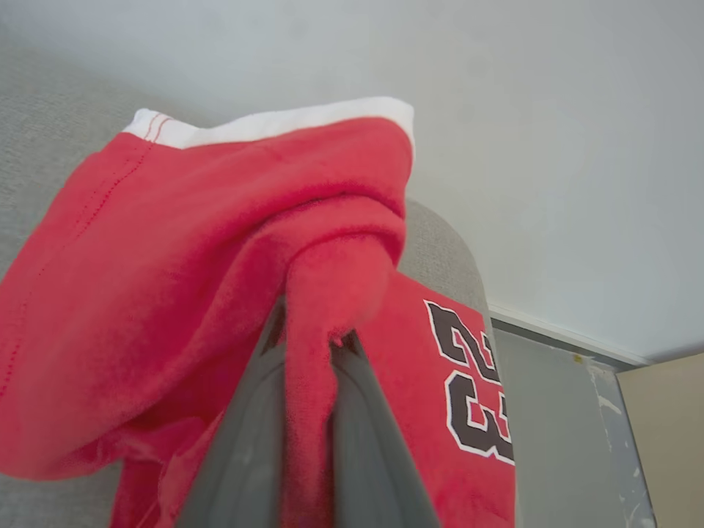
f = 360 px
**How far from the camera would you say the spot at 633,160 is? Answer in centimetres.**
~42 cm.

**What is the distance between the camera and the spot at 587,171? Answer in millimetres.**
~431 mm.

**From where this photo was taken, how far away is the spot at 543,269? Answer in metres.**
~0.58 m.

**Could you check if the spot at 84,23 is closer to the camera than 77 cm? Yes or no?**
Yes.

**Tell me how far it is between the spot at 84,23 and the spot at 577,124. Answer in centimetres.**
~49 cm.

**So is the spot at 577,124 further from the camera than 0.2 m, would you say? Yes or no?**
Yes.

